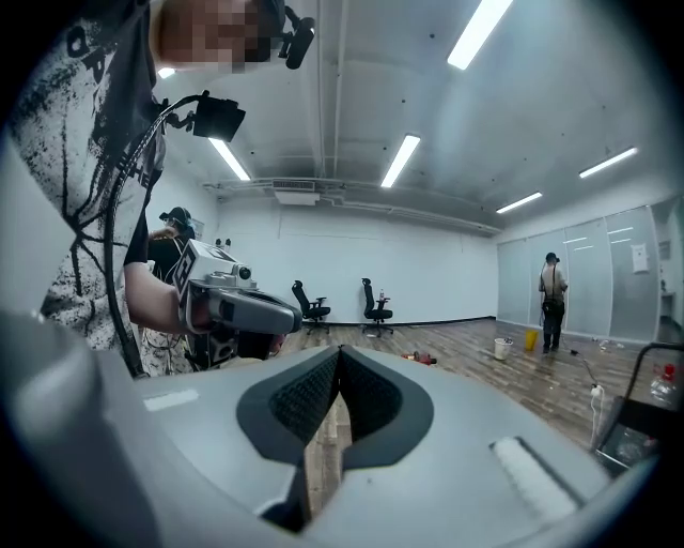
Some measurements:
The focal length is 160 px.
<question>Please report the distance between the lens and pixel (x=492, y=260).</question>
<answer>171.1 inches.</answer>
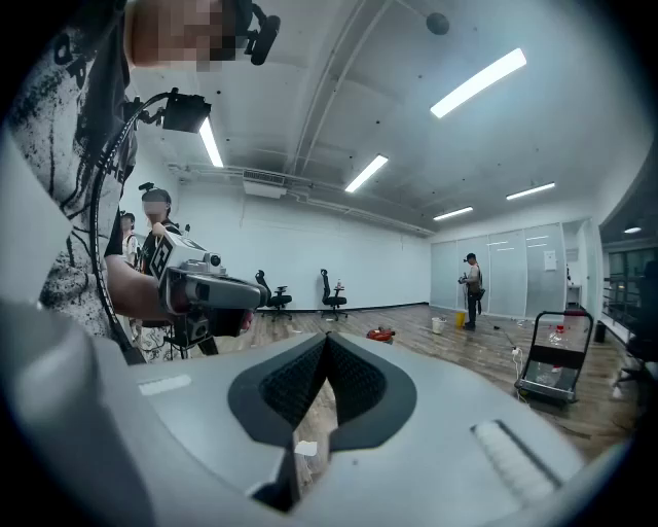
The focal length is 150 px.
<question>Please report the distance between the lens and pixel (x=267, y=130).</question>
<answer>93.0 inches.</answer>
